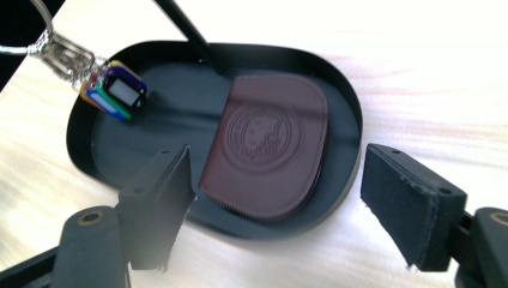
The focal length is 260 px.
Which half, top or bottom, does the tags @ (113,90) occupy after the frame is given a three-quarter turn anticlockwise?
top
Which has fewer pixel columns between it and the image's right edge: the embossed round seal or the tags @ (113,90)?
the embossed round seal
